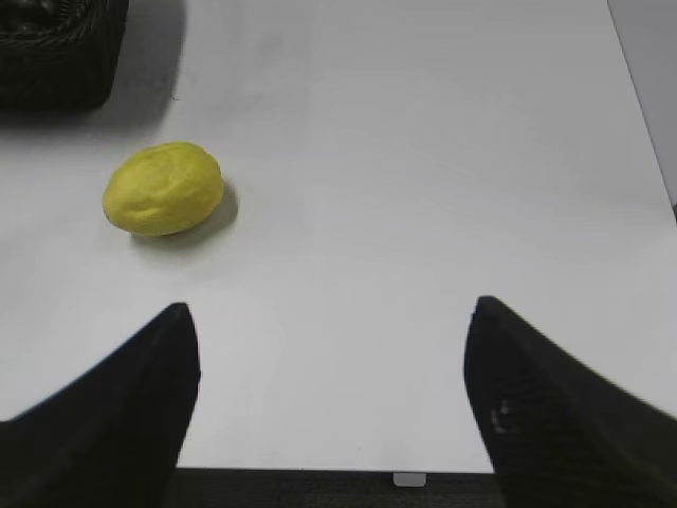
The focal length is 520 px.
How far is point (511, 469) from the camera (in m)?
0.098
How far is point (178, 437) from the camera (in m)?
0.108
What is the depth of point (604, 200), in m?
0.411
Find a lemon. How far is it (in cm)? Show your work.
Pixel: (164, 189)
Edges: (103, 207), (221, 174)
Apparent size = √((221 - 103)² + (207 - 174)²) = 123 px
True size ≈ 8.0 cm
Distance from the camera = focal length · true size / apparent size = 520 · 8.0 / 123 = 33.8 cm
